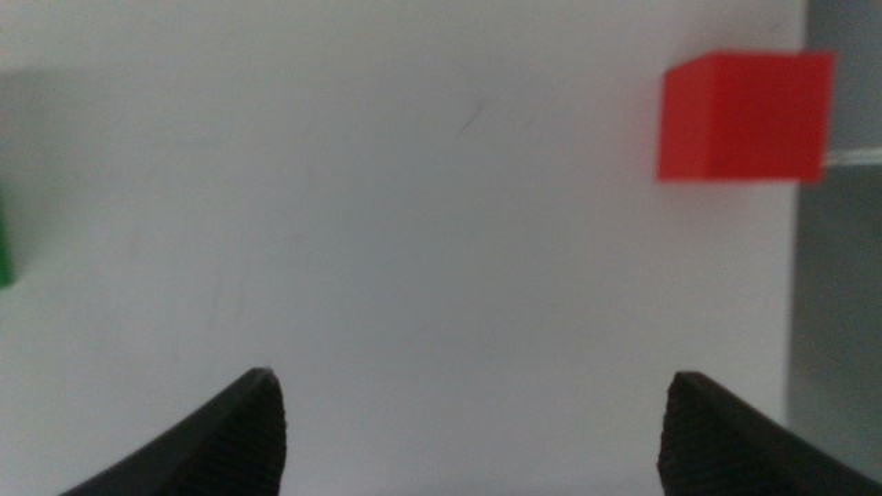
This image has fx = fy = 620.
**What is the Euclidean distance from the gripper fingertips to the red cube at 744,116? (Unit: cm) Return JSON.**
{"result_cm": 20}

